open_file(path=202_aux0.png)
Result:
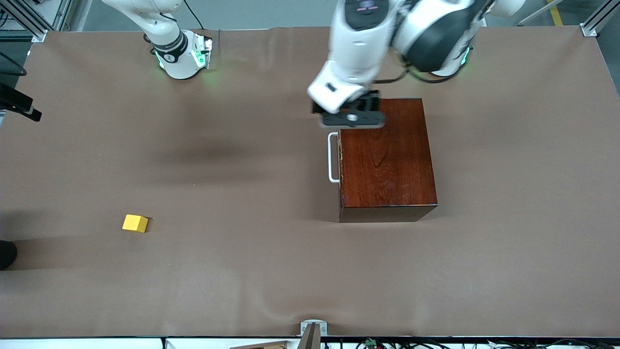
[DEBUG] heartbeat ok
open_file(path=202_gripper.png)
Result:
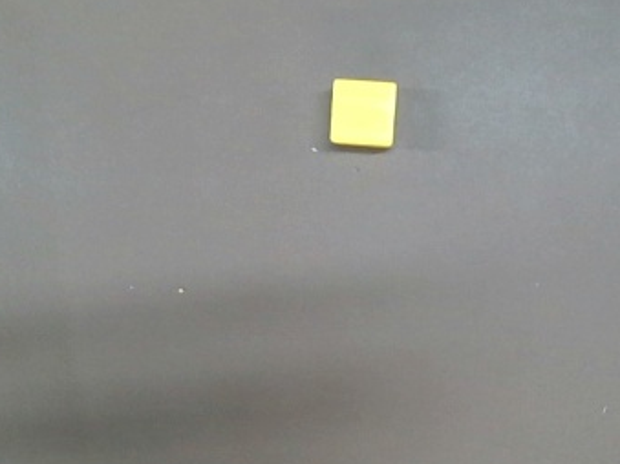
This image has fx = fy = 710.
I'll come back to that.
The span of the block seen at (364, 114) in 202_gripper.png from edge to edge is 0.055 meters.
